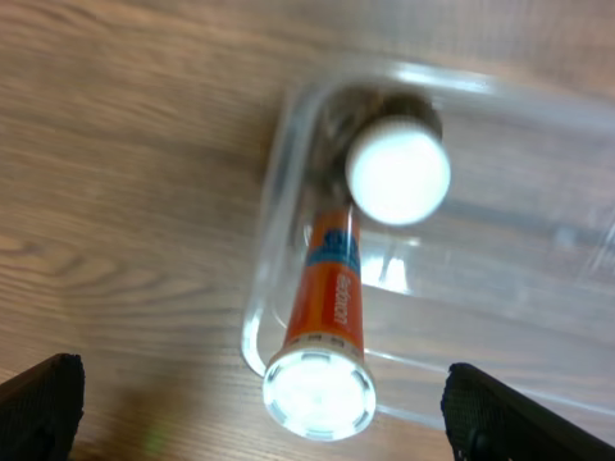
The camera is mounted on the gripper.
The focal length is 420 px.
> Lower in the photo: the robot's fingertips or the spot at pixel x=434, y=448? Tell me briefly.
In the photo, the spot at pixel x=434, y=448 appears lower than the robot's fingertips.
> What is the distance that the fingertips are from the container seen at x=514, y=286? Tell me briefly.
My estimate: 21.4 centimetres.
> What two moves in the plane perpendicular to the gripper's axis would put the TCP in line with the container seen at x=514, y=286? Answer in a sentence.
It's 15.1 centimetres to the right and 6.5 centimetres down in the gripper's frame.
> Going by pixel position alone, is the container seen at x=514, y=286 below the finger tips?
No.
